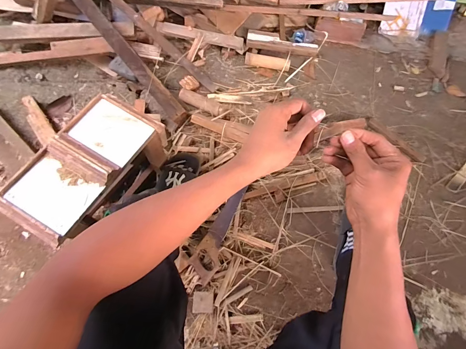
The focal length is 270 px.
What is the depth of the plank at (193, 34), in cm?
115.5
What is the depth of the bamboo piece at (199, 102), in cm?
104.5
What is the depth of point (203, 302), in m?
0.84
